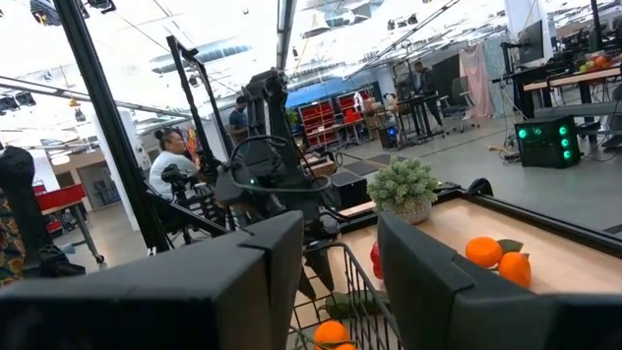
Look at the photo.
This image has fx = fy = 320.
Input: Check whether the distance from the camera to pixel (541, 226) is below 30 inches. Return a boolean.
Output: true
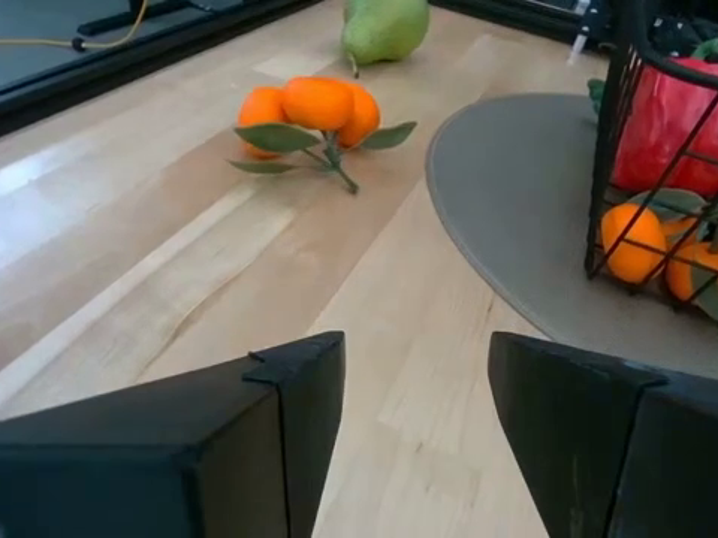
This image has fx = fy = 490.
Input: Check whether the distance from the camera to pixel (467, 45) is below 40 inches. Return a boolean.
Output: true
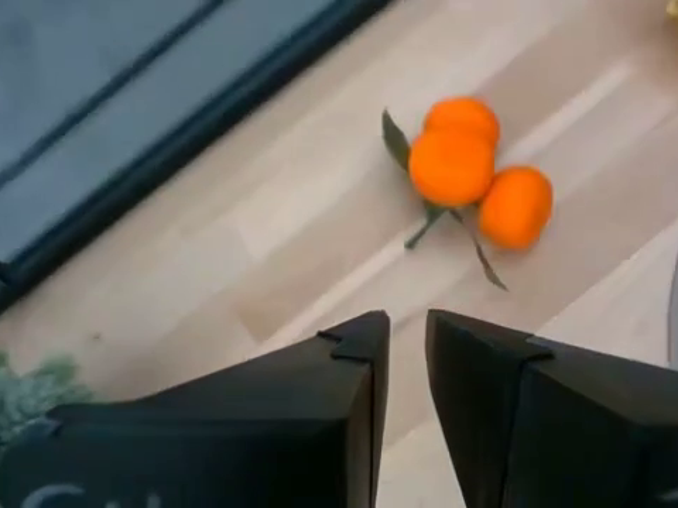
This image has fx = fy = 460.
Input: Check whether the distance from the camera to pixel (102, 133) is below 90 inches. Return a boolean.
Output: true
